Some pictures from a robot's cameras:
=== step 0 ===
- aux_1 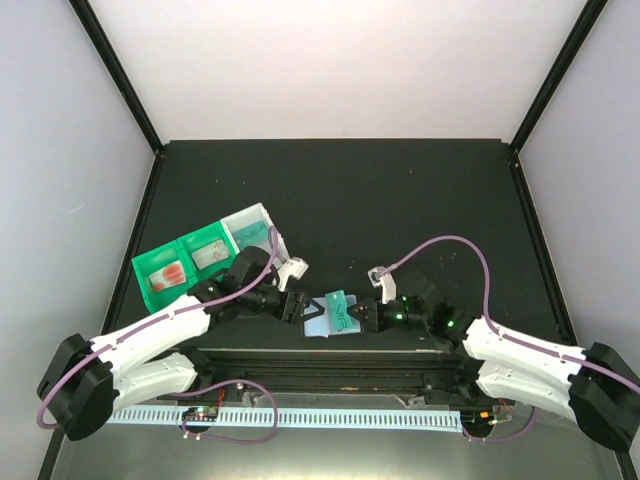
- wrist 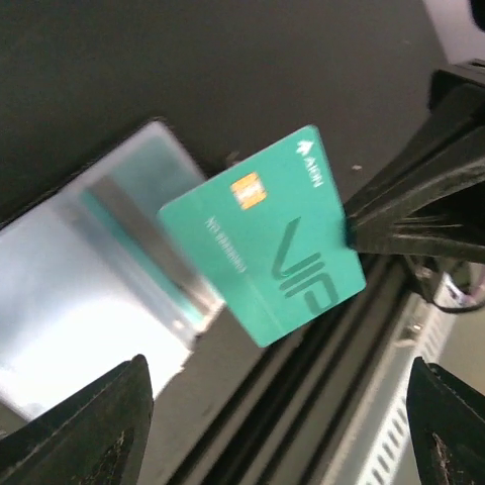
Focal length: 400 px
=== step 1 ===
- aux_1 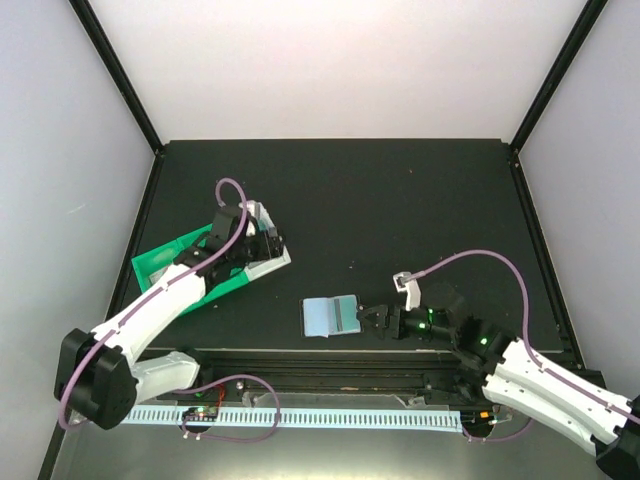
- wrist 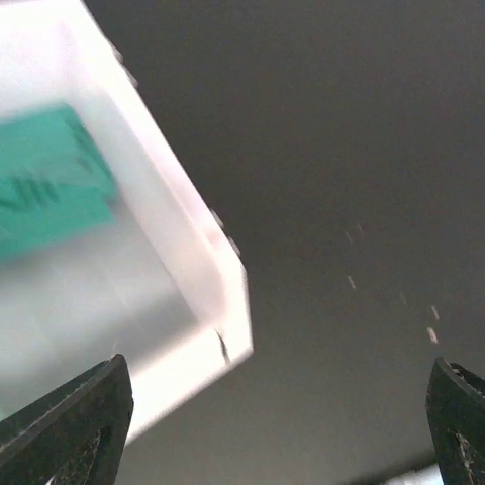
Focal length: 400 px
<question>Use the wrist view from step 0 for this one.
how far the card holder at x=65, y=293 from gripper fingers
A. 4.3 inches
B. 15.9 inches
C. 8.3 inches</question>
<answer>A. 4.3 inches</answer>
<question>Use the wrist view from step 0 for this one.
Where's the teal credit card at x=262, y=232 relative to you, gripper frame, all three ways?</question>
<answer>Left by 0.3 inches, up by 0.6 inches, forward by 2.1 inches.</answer>
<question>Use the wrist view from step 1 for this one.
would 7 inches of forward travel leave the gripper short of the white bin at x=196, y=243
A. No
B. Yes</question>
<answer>A. No</answer>
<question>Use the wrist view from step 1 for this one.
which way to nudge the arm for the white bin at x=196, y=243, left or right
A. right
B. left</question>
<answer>B. left</answer>
